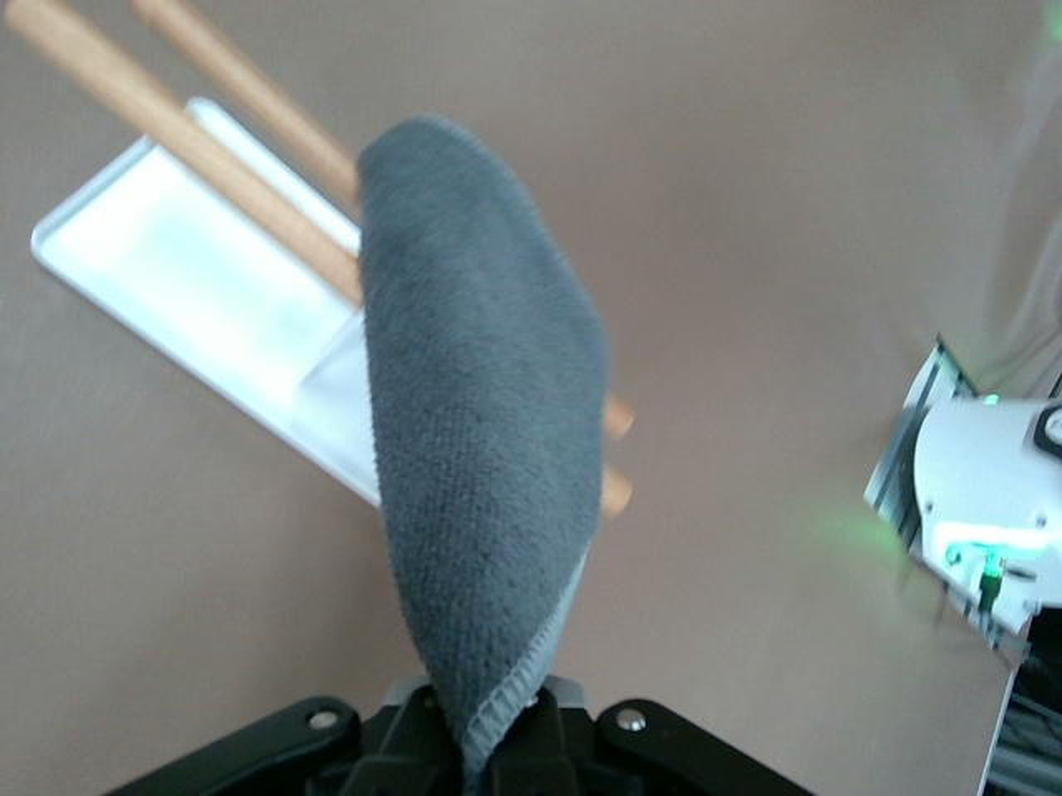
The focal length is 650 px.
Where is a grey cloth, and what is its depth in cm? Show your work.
Position in the image: (488, 357)
Endpoints: (377, 458), (602, 441)
Apparent size = √((602 − 377)² + (458 − 441)²) = 226 px
True size ≈ 4.8 cm
Depth = focal length × true size / apparent size = 650 × 4.8 / 226 = 13.8 cm
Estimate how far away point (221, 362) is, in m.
0.30
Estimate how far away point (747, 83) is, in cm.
51.0
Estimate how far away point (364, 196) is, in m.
0.17
